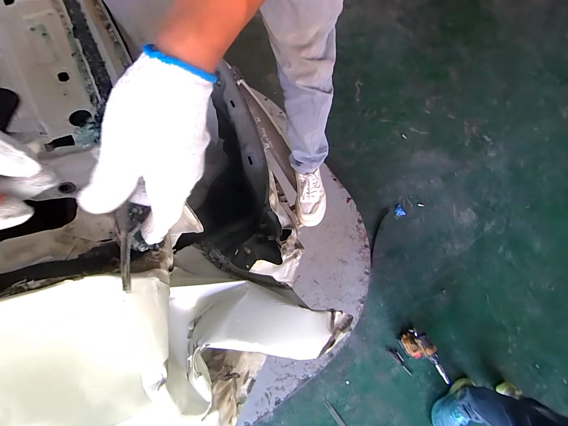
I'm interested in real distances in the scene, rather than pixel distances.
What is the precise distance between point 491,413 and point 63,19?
61.44 inches

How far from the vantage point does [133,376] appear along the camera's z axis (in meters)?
0.29

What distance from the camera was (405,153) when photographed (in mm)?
1829

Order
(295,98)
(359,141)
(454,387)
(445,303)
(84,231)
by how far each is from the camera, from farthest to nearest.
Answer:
(359,141) → (445,303) → (454,387) → (295,98) → (84,231)

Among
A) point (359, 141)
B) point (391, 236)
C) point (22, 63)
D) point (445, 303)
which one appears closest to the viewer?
point (22, 63)

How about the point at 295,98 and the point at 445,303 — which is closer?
the point at 295,98

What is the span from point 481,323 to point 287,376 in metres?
1.03

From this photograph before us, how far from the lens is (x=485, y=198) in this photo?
171.2cm

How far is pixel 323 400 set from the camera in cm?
129.2

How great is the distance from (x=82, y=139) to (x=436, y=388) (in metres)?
1.64

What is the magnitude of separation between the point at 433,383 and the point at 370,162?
1.26 meters

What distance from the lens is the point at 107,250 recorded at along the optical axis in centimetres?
26.3

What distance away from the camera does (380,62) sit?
2171 millimetres

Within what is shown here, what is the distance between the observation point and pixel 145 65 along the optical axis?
0.17 m

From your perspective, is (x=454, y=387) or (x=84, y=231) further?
(x=454, y=387)

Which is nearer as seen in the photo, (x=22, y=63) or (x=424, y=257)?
(x=22, y=63)

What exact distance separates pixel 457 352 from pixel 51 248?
1693mm

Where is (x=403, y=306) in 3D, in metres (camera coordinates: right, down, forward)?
(0.643, 0.505, 1.452)

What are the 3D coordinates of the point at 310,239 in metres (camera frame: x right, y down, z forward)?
(0.140, 0.140, 1.443)

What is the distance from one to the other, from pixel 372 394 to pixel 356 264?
614 millimetres

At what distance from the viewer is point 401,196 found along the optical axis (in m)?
1.71

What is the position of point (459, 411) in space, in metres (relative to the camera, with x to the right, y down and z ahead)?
(0.763, 0.861, 1.169)

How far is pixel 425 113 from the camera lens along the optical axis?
6.434 feet
